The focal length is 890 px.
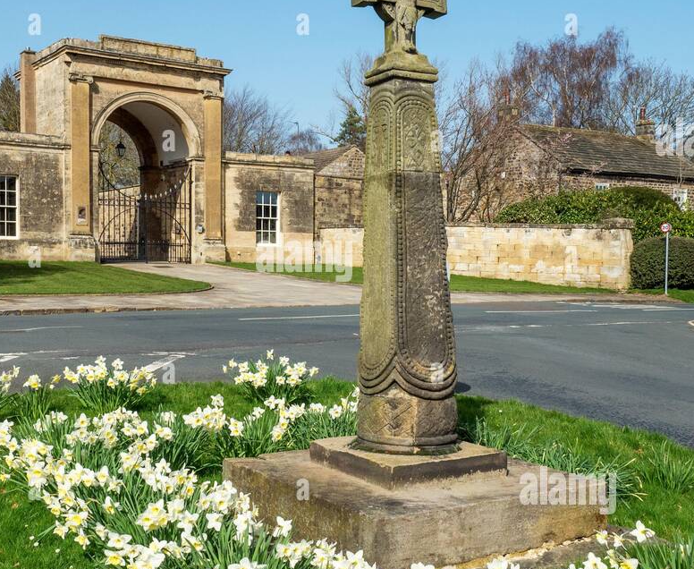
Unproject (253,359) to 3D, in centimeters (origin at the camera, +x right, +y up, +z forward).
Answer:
(-121, -97, 1149)

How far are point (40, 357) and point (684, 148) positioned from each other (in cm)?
4452

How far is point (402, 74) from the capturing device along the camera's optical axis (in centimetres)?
499

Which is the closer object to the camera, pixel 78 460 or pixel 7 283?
pixel 78 460

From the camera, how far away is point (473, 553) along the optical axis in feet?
14.4

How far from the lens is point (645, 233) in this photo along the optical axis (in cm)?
3288

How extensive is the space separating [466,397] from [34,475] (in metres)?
4.58

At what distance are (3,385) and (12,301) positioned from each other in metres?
14.0

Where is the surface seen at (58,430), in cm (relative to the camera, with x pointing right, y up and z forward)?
(-191, -97, 580)

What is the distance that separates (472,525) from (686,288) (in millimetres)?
29845

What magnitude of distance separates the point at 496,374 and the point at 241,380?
424cm

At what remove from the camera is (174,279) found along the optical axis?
28.1 meters

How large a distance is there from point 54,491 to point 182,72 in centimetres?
3202

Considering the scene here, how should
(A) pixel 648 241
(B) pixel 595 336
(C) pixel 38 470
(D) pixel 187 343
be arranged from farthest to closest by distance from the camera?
(A) pixel 648 241 → (B) pixel 595 336 → (D) pixel 187 343 → (C) pixel 38 470

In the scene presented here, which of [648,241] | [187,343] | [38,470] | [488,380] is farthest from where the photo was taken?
[648,241]

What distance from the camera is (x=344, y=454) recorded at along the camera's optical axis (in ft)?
16.3

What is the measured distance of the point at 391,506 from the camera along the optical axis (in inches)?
168

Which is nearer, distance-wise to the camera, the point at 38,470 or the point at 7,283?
the point at 38,470

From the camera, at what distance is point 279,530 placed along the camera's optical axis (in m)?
4.19

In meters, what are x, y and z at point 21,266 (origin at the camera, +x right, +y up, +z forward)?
(-11.14, 0.63, 30.04)

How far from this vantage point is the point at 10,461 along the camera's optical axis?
5.34m

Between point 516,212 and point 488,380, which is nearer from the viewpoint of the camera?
point 488,380

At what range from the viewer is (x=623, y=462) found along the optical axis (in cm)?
639
